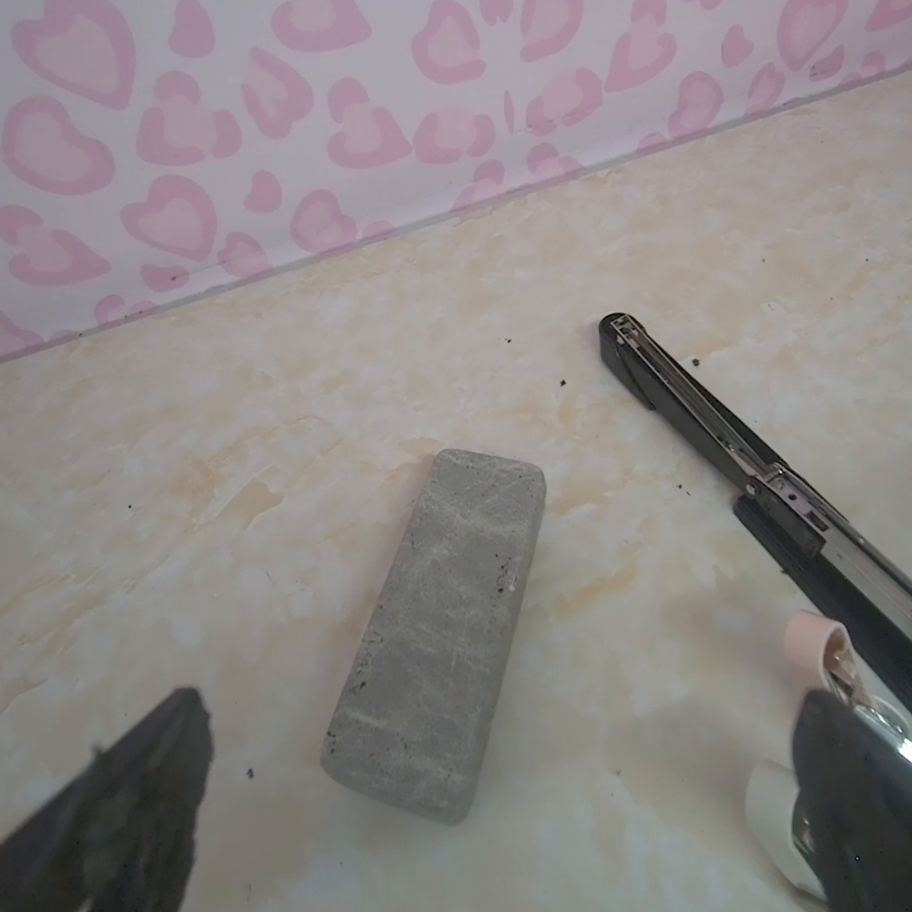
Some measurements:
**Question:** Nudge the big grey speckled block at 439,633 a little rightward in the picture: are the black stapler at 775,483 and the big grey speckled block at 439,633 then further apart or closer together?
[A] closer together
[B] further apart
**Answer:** A

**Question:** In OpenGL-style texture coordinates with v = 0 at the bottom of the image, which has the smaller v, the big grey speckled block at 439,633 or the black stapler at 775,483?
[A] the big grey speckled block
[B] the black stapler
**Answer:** A

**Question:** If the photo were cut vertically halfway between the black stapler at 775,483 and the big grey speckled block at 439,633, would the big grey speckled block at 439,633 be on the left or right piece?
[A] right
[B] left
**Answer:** B

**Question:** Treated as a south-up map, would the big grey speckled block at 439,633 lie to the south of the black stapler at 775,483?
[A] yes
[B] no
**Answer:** B

